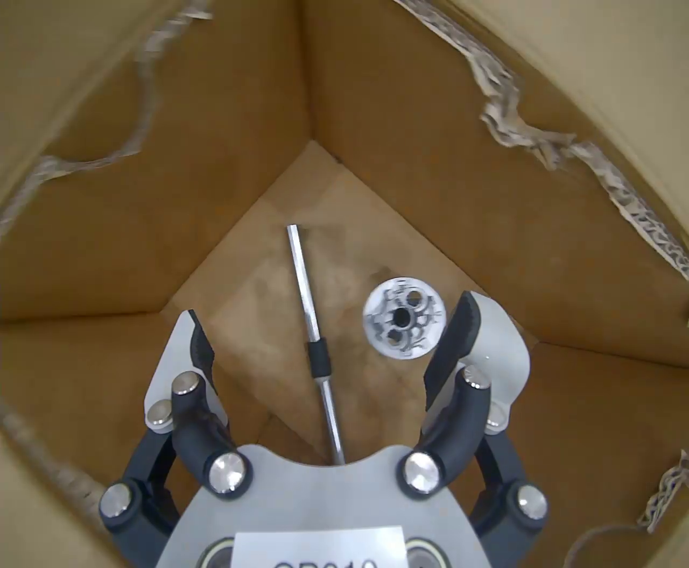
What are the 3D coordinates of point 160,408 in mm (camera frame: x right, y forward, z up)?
(-55, 83, -37)

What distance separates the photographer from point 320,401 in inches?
9.60

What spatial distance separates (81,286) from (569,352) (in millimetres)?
354

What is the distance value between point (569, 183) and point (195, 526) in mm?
176

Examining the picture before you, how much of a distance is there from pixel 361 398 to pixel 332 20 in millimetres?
270

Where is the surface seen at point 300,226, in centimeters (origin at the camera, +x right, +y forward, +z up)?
(-3.1, 24.8, 6.0)

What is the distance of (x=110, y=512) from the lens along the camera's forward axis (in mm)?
65

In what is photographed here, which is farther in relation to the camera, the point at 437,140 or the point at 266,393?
the point at 266,393

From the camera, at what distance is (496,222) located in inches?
6.27

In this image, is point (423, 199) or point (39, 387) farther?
point (423, 199)

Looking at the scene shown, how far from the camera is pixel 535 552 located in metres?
0.131

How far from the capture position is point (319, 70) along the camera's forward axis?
0.159m

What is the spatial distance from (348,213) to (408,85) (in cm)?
13.0

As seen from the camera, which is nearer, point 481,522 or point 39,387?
point 481,522

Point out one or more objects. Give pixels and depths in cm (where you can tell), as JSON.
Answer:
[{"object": "dark collar", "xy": [318, 359], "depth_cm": 22.9}, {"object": "round white perforated disc", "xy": [404, 317]}]

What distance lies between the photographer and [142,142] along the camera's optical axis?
120mm

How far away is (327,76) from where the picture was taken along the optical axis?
159mm

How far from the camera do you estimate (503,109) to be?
3.94 inches
